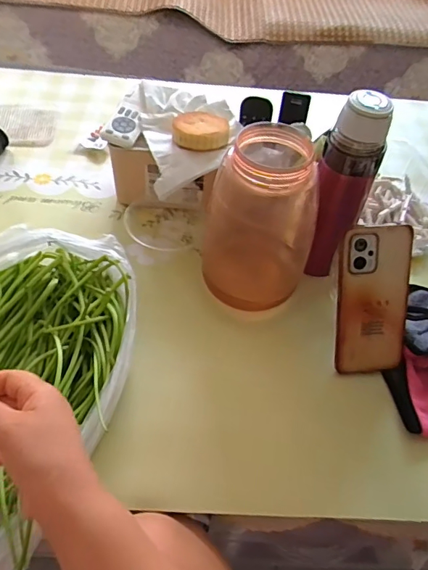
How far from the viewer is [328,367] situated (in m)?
0.519

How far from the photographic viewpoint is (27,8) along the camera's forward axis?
1.237 metres

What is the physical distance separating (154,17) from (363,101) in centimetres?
102.2

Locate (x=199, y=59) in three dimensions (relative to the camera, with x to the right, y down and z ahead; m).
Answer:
(-0.042, -0.636, 1.291)

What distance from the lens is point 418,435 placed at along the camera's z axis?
46.8 cm

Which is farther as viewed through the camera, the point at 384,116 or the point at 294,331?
the point at 294,331

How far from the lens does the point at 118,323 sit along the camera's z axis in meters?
0.477

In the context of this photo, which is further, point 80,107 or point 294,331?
point 80,107

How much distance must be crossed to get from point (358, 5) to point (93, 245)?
1.361 meters

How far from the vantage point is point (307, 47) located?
1.300 m

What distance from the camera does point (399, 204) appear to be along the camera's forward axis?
2.214ft

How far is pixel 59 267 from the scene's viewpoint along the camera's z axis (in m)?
0.544

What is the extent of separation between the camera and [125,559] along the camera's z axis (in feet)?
0.979

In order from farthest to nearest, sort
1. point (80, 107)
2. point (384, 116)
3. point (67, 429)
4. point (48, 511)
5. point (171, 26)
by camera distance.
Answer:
point (171, 26)
point (80, 107)
point (384, 116)
point (67, 429)
point (48, 511)

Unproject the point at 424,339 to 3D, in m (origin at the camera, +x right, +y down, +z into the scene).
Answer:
(0.240, 0.062, 0.521)

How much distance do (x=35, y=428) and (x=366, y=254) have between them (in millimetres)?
349

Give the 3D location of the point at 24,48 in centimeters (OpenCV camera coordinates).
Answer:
(-52.0, -64.9, 125.5)

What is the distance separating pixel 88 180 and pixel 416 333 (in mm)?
507

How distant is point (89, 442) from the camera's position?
414 millimetres

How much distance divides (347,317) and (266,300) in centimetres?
11.3

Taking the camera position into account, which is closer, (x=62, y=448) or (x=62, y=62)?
(x=62, y=448)

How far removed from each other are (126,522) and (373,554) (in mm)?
657

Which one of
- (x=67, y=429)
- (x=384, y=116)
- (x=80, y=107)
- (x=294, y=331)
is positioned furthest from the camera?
(x=80, y=107)
